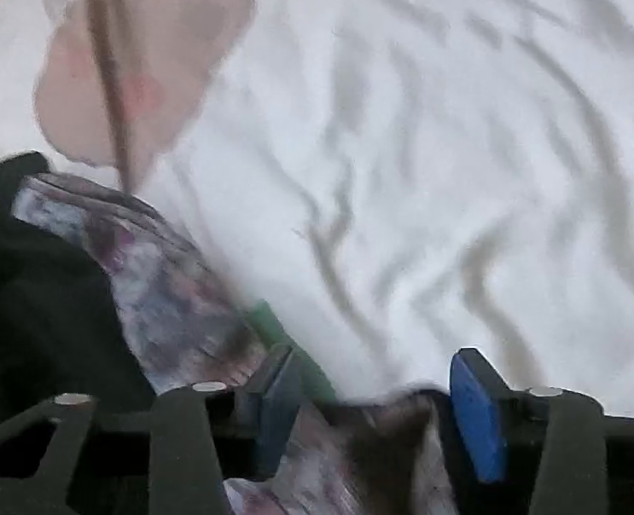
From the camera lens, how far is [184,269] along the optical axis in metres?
0.280

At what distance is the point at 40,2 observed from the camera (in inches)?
19.55

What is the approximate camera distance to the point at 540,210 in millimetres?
272

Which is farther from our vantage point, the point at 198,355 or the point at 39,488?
the point at 198,355

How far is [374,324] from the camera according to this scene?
0.920 ft

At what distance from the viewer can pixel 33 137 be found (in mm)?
419

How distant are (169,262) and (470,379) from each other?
19.1 centimetres

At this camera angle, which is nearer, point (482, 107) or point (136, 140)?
point (482, 107)

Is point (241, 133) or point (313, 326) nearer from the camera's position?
point (313, 326)

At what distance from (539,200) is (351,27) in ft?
0.527

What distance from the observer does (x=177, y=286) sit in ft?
0.898

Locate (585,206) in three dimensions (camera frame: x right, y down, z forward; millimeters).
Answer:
(118, -22, 264)

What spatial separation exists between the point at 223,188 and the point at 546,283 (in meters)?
0.176

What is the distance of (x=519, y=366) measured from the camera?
0.818 ft

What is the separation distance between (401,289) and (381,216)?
0.039m

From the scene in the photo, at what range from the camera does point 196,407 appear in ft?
0.299

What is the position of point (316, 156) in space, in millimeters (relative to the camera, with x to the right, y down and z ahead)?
(-1, -52, 330)

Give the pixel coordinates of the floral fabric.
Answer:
(368, 469)
